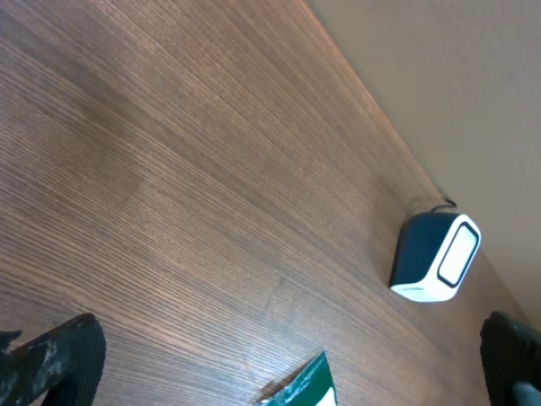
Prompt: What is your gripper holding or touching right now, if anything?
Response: Nothing that I can see.

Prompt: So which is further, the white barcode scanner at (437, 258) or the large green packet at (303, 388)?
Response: The white barcode scanner.

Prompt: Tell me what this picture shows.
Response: It shows a wood-grain surface with a small white and dark blue device on the right, part of a green and white item at the bottom, and black gripper fingers at the lower corners.

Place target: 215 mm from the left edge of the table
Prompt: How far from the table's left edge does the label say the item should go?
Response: 215 mm

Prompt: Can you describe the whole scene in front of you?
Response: I'm looking down at a brown wood-grain surface that fills most of the view, with a plain greyish area beyond its edge. Near that edge, on the right, is a white and dark blue device with a rounded rectangular panel on its front, and part of a green and white item shows at the bottom. Black gripper fingers are visible in the lower left and lower right.

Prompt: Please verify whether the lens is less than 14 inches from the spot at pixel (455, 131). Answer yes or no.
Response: No.

